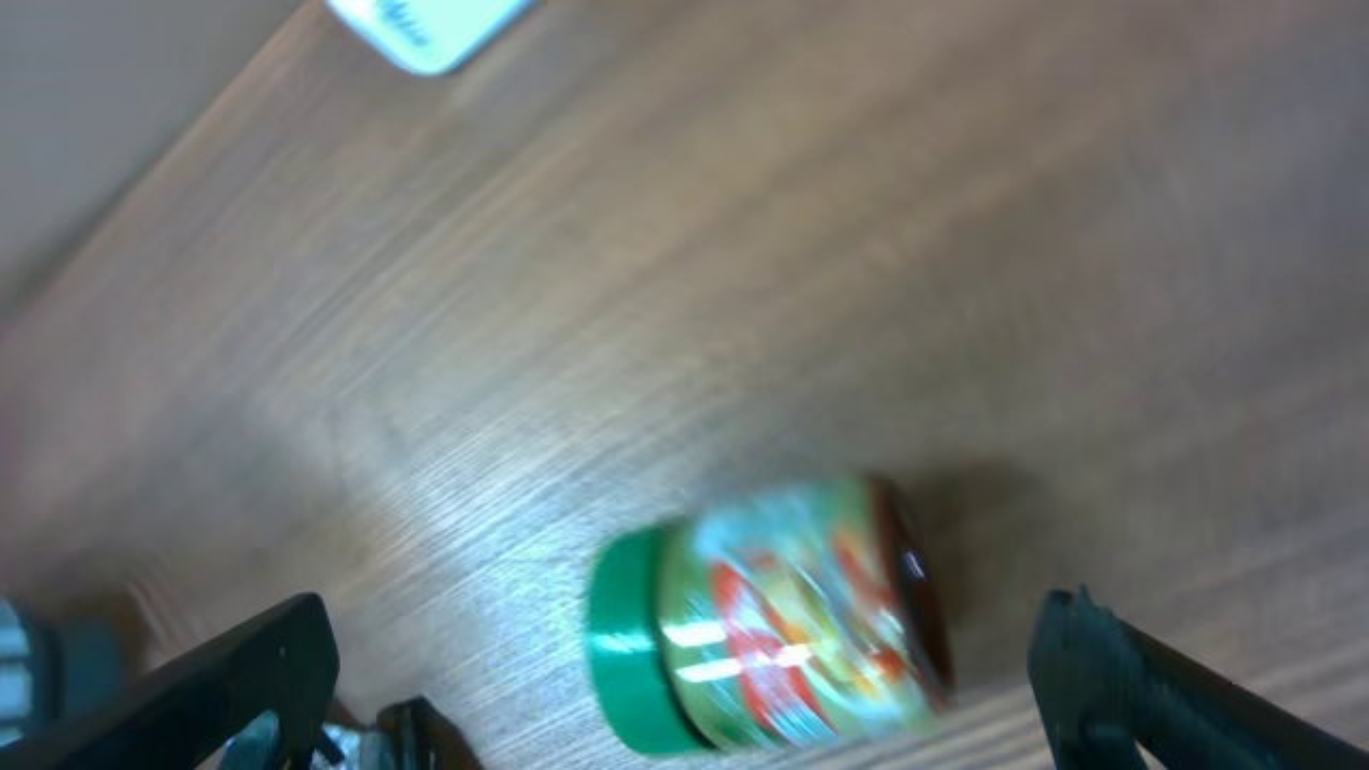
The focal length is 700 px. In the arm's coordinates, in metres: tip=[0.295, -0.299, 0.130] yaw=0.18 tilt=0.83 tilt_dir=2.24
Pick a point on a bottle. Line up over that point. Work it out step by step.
Bottle: pixel (766, 632)
Going straight down, the gripper lands at: (836, 604)
Error right in the picture ≈ -0.018 m
Error up in the picture ≈ -0.007 m
Picture right, in the arm's axes = (cos(yaw), sin(yaw)) = (cos(0.18), sin(0.18)) = (0.984, 0.179)
Picture up, in the arm's axes = (-sin(yaw), cos(yaw)) = (-0.179, 0.984)
Move = error right × picture right + error up × picture up = -0.018 × (0.984, 0.179) + (-0.007) × (-0.179, 0.984) = (-0.016, -0.010) m
Goal = tip + move = (0.295, -0.299) + (-0.016, -0.010) = (0.279, -0.309) m
Length of the move = √((-0.016)² + (-0.010)²) = 0.019 m
Lined up before moving (within 0.02 m)? 0.019 < 0.02, so yes
